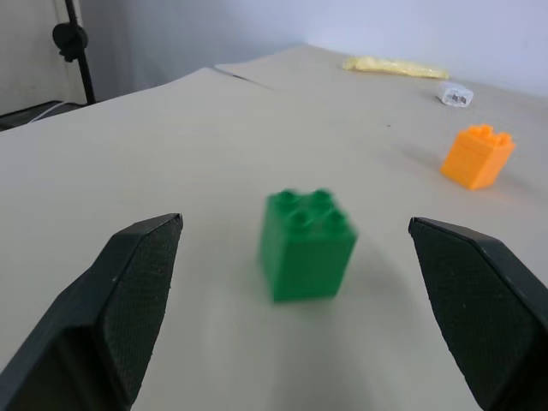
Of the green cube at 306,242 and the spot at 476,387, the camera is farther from the green cube at 306,242.
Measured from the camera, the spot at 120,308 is 6 cm away.
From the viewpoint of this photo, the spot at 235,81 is 42 cm away.
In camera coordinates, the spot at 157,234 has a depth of 8 cm.
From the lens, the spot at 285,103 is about 37 cm away.
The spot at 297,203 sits 13 cm from the camera.
